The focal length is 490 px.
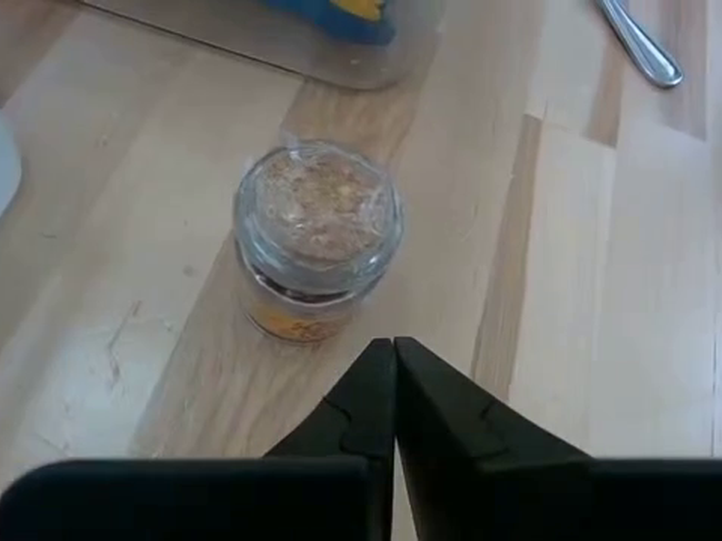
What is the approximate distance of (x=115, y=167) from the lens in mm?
162

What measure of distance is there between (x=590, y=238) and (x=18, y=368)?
0.20 m

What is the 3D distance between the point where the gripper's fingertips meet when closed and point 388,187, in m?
0.04

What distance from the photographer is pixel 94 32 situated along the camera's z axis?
18.0 centimetres

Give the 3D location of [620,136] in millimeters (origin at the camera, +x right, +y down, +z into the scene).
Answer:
(115, -60, 217)

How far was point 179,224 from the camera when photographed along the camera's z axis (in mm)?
159

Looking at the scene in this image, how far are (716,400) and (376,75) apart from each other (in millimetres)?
179

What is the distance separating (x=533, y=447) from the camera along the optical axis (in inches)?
2.37

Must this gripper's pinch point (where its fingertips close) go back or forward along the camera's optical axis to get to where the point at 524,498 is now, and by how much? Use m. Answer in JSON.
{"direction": "back", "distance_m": 0.065}

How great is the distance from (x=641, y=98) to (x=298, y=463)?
25.6 centimetres

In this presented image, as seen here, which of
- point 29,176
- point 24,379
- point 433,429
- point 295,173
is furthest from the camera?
point 29,176

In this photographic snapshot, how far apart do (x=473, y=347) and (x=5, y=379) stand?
0.461 feet

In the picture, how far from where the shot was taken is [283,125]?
182mm

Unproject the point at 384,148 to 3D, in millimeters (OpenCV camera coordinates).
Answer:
(9, -47, 188)

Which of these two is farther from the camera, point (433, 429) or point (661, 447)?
point (661, 447)

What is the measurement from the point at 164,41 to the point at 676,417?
0.23 m

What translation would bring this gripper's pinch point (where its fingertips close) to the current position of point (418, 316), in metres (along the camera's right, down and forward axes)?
(0.011, -0.005, 0.056)

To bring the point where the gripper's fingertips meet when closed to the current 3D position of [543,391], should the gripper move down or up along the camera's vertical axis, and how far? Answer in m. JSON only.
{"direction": "down", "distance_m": 0.021}

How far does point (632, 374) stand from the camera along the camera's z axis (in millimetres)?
174

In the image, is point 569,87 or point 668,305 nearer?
point 668,305

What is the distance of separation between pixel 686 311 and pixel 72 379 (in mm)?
216

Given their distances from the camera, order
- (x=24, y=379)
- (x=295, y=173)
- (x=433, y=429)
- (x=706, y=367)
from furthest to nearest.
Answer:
(x=706, y=367), (x=24, y=379), (x=295, y=173), (x=433, y=429)

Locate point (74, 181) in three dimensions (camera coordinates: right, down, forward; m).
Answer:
(-0.094, -0.029, 0.157)

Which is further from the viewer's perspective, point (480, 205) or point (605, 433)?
point (480, 205)

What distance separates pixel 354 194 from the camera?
0.11 meters

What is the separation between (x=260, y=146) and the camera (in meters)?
0.18

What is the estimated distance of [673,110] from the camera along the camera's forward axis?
23.1 centimetres
